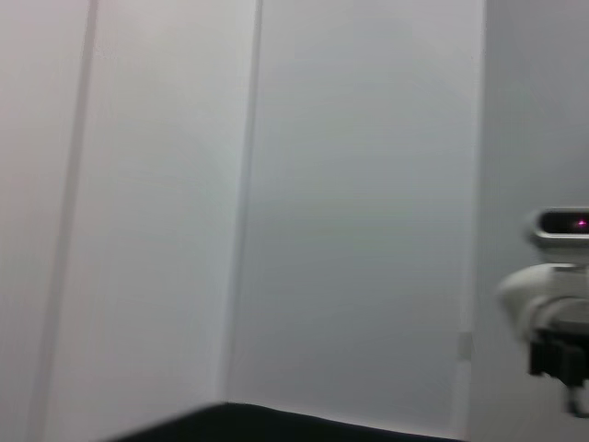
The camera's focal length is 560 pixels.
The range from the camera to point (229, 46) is 94.3 centimetres.
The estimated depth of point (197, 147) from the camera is 88.0 centimetres.
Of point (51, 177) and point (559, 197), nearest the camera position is point (51, 177).
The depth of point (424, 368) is 86.7 centimetres.
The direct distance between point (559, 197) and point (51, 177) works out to 73.8 centimetres.
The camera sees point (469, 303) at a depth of 87.3 centimetres.
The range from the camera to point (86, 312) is 69.1 centimetres.
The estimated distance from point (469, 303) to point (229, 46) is 57.1 centimetres.
